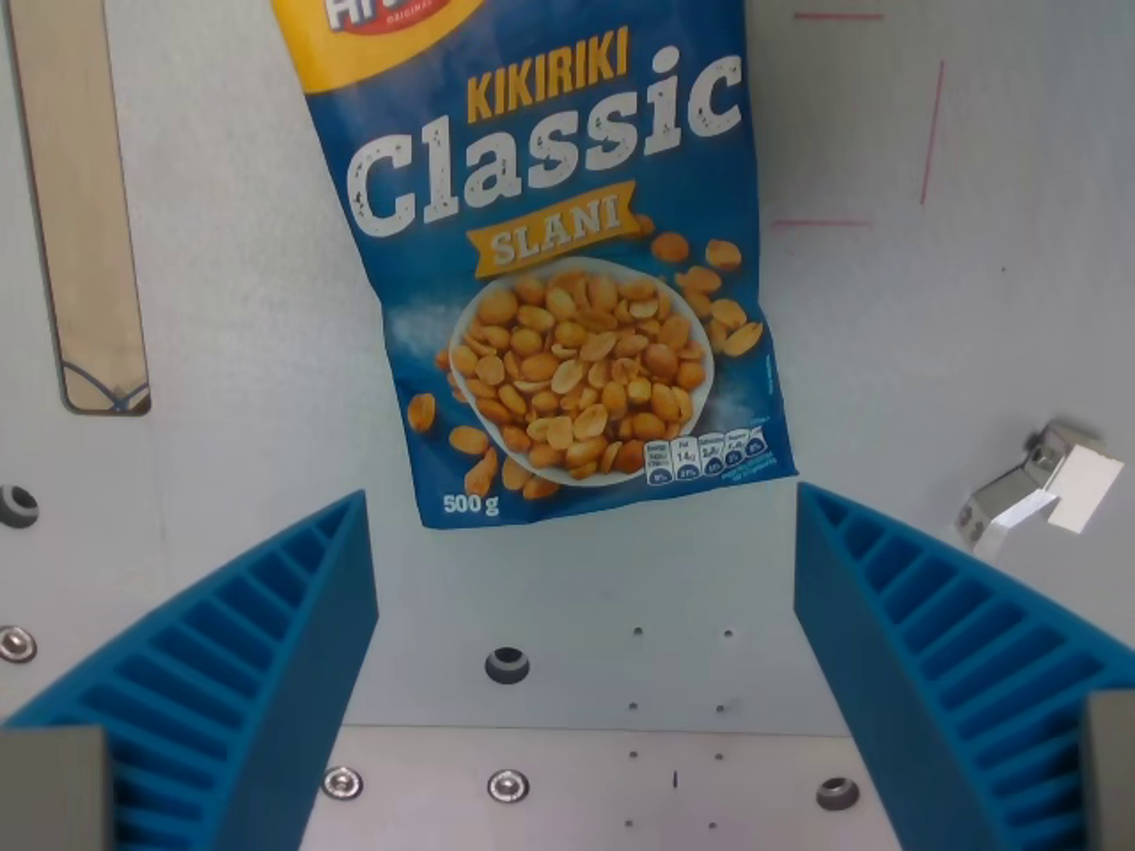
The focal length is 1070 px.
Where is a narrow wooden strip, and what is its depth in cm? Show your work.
Pixel: (80, 195)
Endpoints: (37, 212), (127, 201)
Size in pixels = √((127 − 37)² + (212 − 201)²) = 91 px
True size ≈ 3.6 cm
Depth = focal length × true size / size in pixels = 1070 × 3.6 / 91 = 42.3 cm
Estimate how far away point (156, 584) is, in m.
0.499
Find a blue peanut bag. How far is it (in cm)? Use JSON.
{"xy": [559, 268], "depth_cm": 38.3}
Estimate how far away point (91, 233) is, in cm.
42.5
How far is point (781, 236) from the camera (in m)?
0.420
